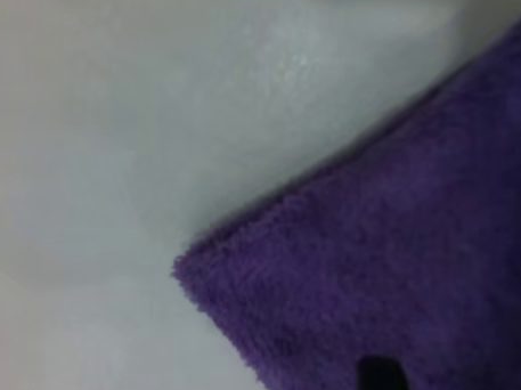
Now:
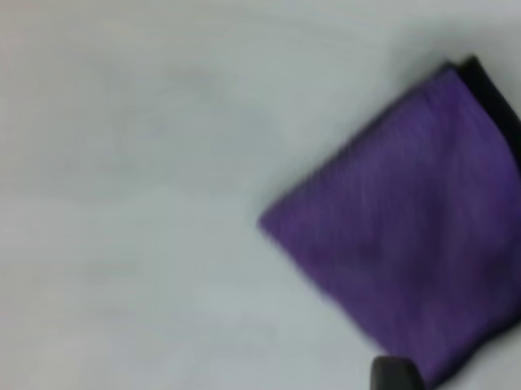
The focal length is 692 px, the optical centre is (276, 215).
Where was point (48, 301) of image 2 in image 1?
[63, 329]
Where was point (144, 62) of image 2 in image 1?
out of view
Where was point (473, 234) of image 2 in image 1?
out of view
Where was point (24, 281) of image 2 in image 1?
[21, 290]
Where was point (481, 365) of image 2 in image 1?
out of view
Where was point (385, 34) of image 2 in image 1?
out of view
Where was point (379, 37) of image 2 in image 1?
out of view
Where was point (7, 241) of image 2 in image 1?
out of view
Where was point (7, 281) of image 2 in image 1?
out of view
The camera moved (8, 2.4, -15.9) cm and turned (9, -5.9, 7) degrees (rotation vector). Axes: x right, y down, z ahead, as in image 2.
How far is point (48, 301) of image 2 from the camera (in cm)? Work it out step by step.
Match in image 1: (63, 329)
Lens distortion: small
With the camera's turn undone = (63, 329) rotated by (-9, 5.9, -7) degrees = (154, 462)
Disparity in y = 462 - 301 = 161 px
Pixels from centre = 462 - 215 = 247 px
Depth = (focal length * move down - pixels from centre * move ahead) / disparity = (692 * 2.4 - 247 * (-15.9)) / 161 = (1660.8 - (-3927.3)) / 161 = 5588.1 / 161 = 34.7 cm
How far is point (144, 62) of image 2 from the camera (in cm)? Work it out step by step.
Match in image 1: out of view, so can't triangulate
Estimated depth ~ 31.6 cm
